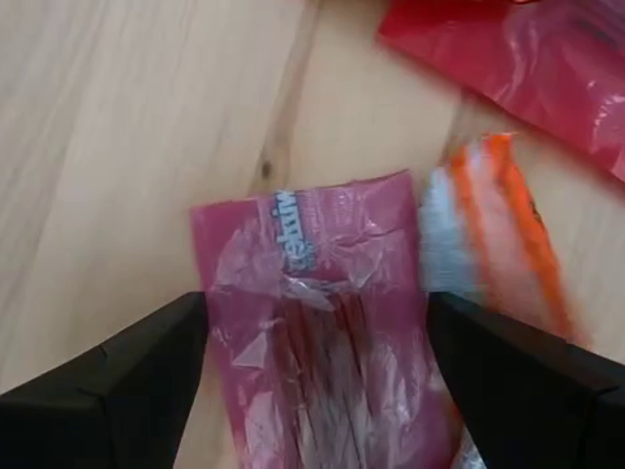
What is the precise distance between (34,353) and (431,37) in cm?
12.3

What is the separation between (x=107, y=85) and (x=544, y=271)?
11.0 centimetres

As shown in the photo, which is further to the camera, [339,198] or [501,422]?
[339,198]

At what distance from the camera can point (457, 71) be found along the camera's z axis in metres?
0.107

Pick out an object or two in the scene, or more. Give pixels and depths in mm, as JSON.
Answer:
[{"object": "pale pink packet", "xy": [319, 306], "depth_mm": 103}]

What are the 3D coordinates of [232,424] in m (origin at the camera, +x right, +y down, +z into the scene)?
(-0.020, 0.046, 0.101)

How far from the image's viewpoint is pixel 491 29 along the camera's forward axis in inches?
4.22

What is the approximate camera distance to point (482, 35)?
0.352ft

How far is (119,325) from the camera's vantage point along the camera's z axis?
0.325ft

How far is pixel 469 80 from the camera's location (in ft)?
0.355

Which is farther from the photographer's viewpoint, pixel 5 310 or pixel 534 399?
pixel 5 310

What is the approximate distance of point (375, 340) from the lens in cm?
10.7

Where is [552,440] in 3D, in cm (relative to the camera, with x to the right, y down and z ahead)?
(3.7, 3.2, 6.8)

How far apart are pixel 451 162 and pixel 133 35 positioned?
0.081 meters

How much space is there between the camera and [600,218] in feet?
0.397

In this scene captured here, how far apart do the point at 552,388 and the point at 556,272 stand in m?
0.043

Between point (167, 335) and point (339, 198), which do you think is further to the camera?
point (339, 198)

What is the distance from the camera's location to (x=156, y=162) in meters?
0.098
